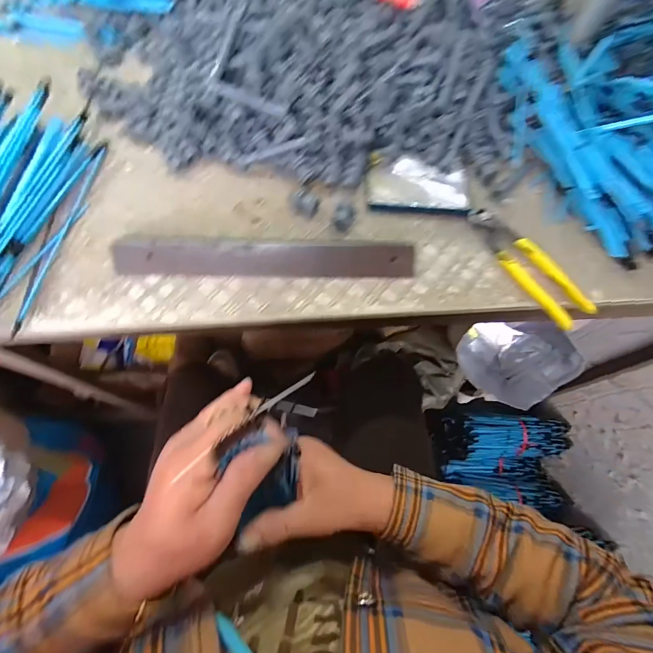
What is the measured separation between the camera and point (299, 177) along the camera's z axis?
1.341ft

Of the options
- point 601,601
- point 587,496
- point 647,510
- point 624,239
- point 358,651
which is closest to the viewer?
point 358,651

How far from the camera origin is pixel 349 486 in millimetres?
273

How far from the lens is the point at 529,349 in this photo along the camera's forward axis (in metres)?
1.007

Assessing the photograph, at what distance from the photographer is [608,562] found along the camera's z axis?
24.9 cm

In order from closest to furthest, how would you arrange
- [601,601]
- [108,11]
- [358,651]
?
[358,651], [601,601], [108,11]

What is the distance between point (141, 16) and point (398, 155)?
451 millimetres

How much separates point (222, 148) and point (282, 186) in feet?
0.286

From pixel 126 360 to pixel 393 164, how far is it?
83.2 cm

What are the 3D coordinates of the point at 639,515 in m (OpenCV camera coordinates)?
(0.669, 0.403, 0.722)

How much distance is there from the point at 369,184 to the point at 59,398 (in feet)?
3.515

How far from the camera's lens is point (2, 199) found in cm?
34.1

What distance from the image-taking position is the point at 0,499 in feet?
1.703

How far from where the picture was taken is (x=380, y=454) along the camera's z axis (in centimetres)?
51.9

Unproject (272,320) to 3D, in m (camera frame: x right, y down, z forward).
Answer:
(-0.056, -0.006, 0.351)

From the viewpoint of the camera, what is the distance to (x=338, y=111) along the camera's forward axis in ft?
1.342

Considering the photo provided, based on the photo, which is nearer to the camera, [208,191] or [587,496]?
[208,191]

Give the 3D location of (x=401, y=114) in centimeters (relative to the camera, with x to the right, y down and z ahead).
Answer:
(9.2, -25.9, 41.4)

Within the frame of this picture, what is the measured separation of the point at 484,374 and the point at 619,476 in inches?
14.25

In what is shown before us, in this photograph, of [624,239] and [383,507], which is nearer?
[383,507]

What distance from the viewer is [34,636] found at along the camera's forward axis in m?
0.188

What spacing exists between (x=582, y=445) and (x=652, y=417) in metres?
0.210
